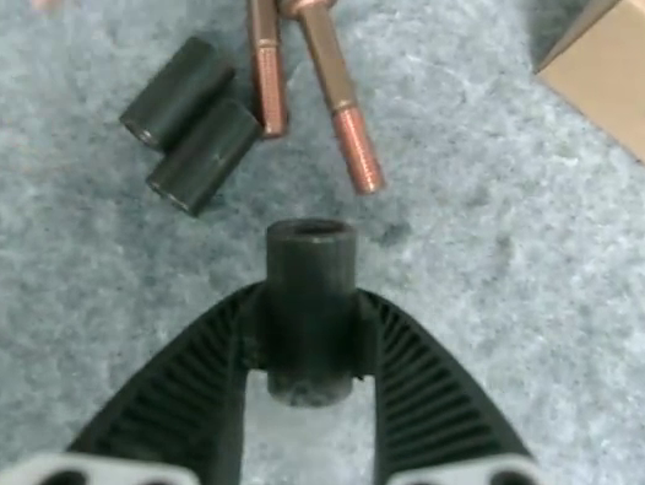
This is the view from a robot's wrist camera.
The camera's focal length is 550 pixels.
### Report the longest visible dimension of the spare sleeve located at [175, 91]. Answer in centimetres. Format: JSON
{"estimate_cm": 3.6}

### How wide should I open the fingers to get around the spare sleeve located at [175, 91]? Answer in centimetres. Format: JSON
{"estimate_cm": 1.7}

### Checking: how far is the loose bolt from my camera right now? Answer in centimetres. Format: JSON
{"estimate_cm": 17.7}

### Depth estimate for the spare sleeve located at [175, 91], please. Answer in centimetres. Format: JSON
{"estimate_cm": 16.2}

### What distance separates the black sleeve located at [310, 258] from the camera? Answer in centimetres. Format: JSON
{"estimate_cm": 11.1}

